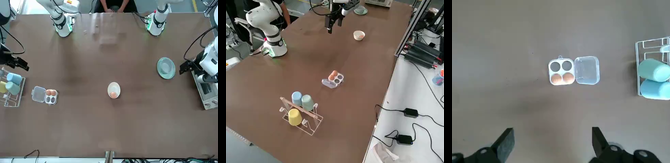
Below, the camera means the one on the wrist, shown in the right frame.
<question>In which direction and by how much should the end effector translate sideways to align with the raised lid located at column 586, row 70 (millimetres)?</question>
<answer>From here, 107 mm to the right.</answer>
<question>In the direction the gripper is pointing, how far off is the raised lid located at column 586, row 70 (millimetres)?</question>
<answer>Estimated 366 mm.</answer>
